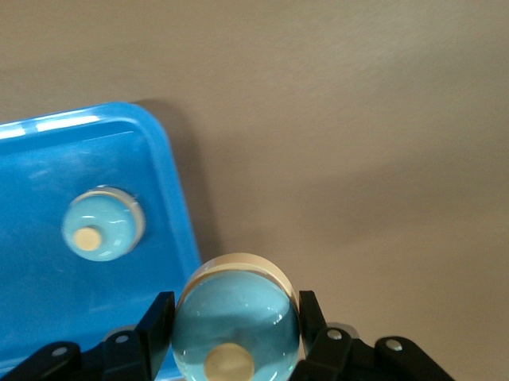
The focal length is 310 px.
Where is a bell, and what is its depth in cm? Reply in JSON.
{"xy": [235, 329], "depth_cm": 12.0}
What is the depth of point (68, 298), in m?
0.298
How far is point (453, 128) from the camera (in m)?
0.272
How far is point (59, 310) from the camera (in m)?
0.301
